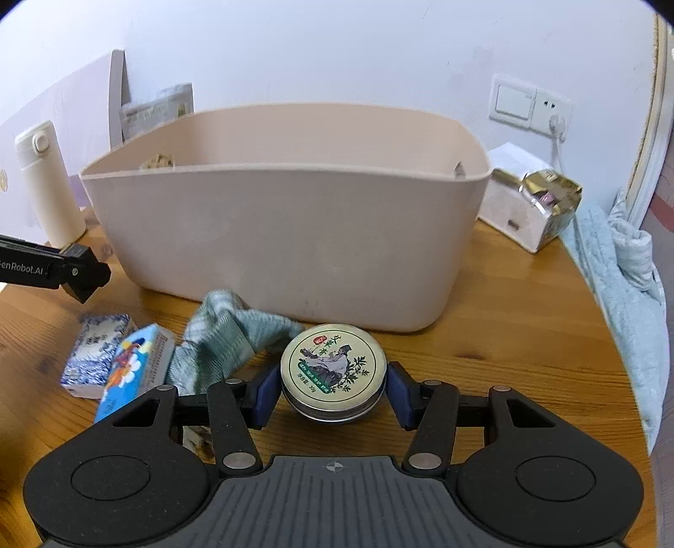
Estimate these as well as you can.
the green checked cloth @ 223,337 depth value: 5.8 in.
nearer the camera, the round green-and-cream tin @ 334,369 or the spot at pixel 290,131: The round green-and-cream tin @ 334,369.
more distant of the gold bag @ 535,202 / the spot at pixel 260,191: The gold bag @ 535,202.
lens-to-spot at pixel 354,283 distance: 6.9 in.
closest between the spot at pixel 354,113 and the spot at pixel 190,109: The spot at pixel 354,113.
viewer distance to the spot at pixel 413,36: 15.5 in.
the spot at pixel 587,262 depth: 13.8 in.
